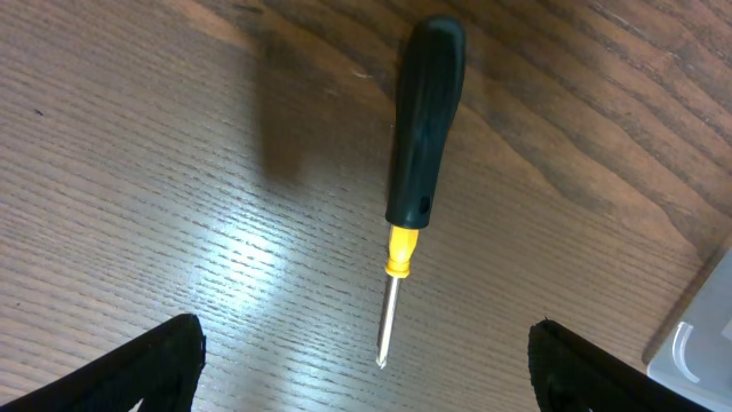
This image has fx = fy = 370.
Distance of the spot at pixel (21,356) from the lens?
A. 16.3 cm
B. 26.7 cm
C. 71.0 cm
D. 43.5 cm
-> A. 16.3 cm
Could you estimate how far the spot at pixel (373,301) is from the camera?
A. 8.6 cm
B. 17.3 cm
-> B. 17.3 cm
Can you tell how far the spot at pixel (511,107) is from the camera?
A. 15.3 cm
B. 21.7 cm
C. 30.8 cm
-> A. 15.3 cm
Can you estimate how far the spot at pixel (373,301) is from the spot at pixel (511,107)?
A. 10.4 cm
B. 16.6 cm
C. 42.2 cm
D. 26.5 cm
-> A. 10.4 cm
What's the range from the camera to the spot at pixel (404,167)?
A. 30.6 cm
B. 67.4 cm
C. 13.9 cm
D. 148.2 cm
-> C. 13.9 cm
The spot at pixel (380,357) closer than the spot at pixel (604,89)?
A. No
B. Yes
-> A. No
Where along the depth axis is the spot at pixel (170,237), counting from the camera?
A. 9.8 cm
B. 15.4 cm
C. 6.3 cm
-> B. 15.4 cm
